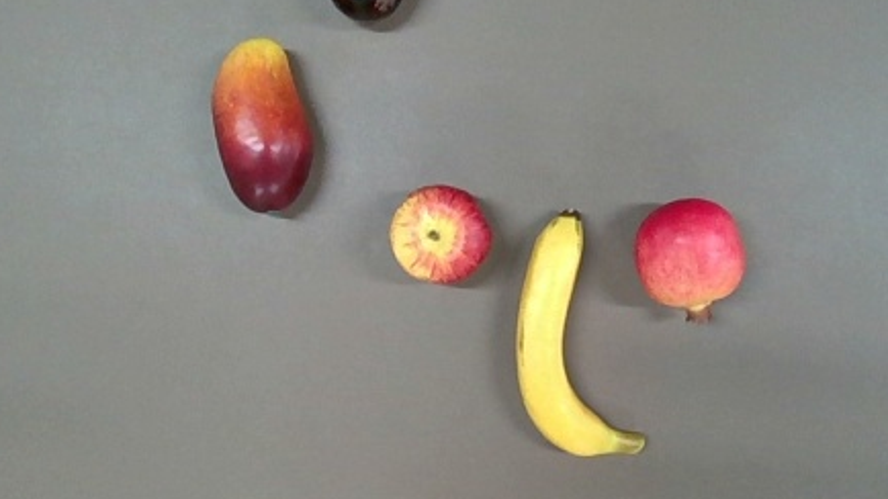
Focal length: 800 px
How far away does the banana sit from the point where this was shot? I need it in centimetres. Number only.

59.4

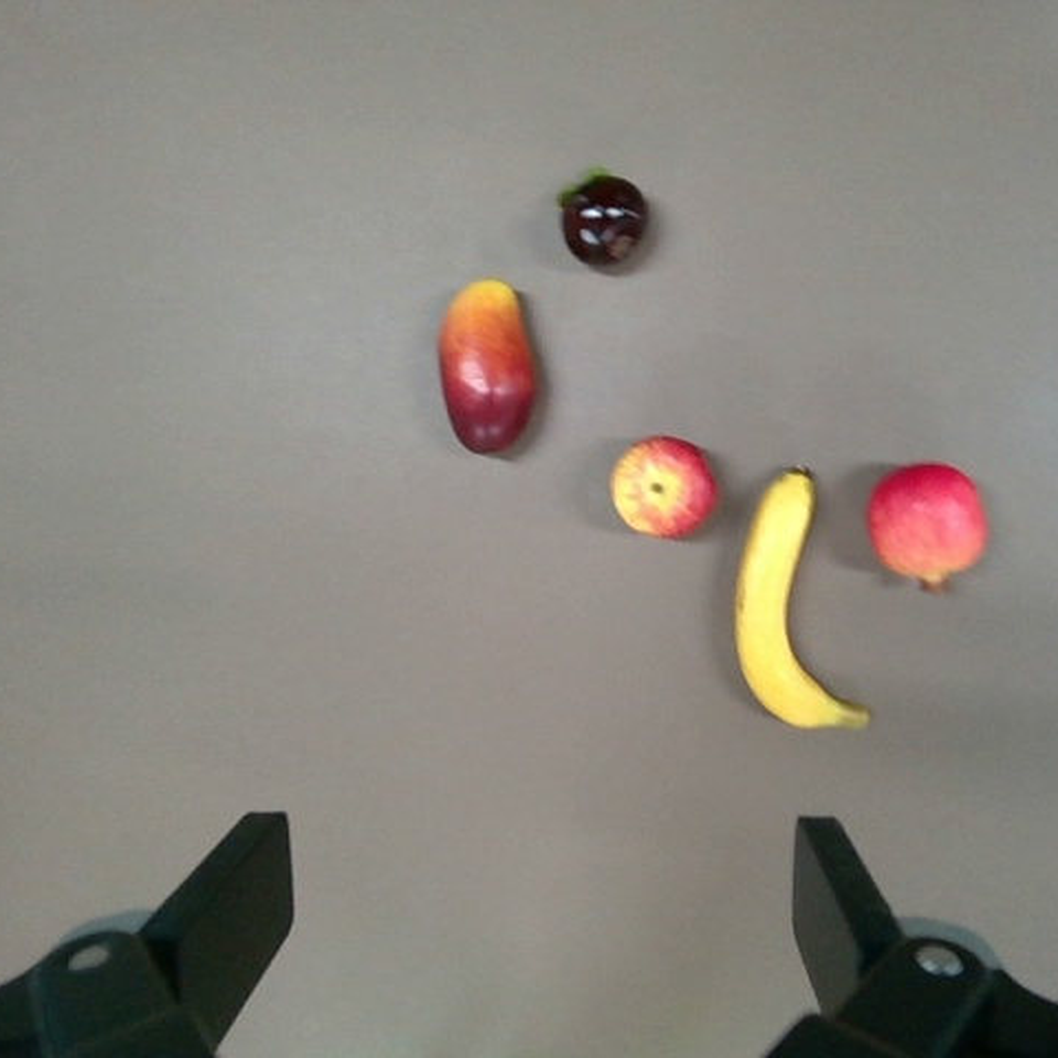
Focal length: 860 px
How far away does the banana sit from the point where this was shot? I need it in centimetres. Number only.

60.0

